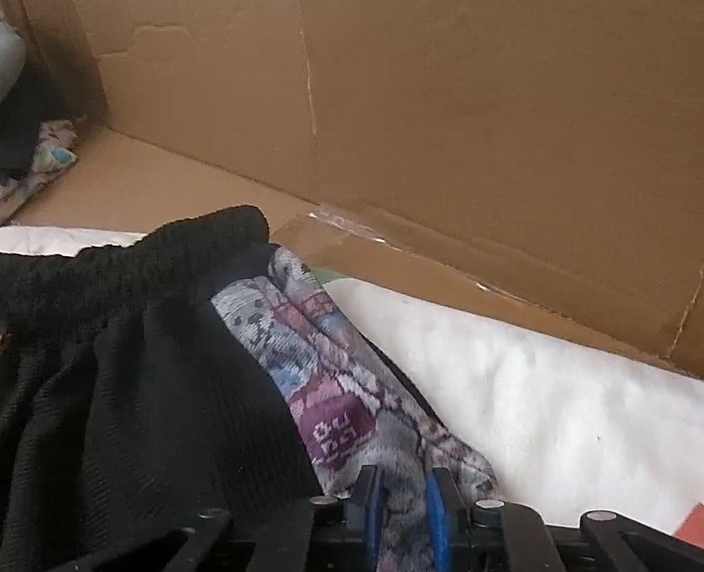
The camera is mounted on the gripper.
> Compare the depth of pixel (288,115) and the patterned fabric at (341,386); which is closer to the camera? Reply in plain English.
Comparing how far pixel (288,115) and the patterned fabric at (341,386) are from the camera, the nearer is the patterned fabric at (341,386).
> Pixel (356,39) is how far from the camera? Reply in plain English.
Seen from the camera, pixel (356,39) lies at a depth of 20.2 centimeters.
